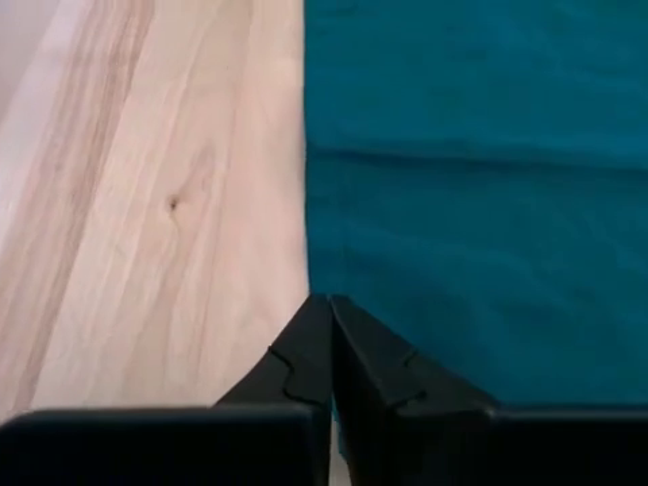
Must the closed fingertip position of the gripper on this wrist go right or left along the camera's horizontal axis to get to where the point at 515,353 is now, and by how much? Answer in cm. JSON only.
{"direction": "right", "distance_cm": 5.5}

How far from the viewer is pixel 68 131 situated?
6.46 inches

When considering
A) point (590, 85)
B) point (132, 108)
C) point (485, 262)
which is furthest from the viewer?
point (590, 85)

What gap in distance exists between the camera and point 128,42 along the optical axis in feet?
0.625

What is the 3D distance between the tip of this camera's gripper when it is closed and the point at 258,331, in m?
0.035

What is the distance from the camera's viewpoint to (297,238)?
0.151 metres

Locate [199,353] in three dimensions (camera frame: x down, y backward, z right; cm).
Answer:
(3.3, -13.0, -3.8)

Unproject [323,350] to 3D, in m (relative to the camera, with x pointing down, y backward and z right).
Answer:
(0.018, -0.075, 0.000)

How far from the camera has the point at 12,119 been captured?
0.165 m

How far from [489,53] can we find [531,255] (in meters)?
0.104

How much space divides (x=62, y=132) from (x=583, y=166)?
0.670ft

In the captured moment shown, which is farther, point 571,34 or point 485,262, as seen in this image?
point 571,34

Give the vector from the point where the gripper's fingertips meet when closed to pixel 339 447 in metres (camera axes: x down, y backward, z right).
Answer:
(0.038, -0.012, 0.002)

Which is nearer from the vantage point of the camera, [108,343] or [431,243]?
[108,343]

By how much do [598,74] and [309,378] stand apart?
8.24 inches

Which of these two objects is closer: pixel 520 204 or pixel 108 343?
pixel 108 343

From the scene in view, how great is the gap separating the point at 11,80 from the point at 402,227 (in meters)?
0.173

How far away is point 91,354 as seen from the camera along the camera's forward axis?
12.6 centimetres

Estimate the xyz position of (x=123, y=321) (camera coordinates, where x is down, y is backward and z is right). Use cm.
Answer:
(2.5, -13.2, -6.3)

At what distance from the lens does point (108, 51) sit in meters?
0.187

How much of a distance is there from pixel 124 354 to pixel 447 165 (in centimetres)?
13.2

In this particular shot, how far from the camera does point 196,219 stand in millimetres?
151

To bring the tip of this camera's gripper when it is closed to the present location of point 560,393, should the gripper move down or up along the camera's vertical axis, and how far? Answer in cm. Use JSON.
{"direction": "down", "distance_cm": 2.6}

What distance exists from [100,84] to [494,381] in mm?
185

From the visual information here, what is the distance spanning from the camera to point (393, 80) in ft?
0.628

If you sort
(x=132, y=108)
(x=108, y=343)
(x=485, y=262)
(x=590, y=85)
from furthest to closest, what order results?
(x=590, y=85) > (x=132, y=108) > (x=485, y=262) > (x=108, y=343)

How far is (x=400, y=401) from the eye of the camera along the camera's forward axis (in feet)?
0.199
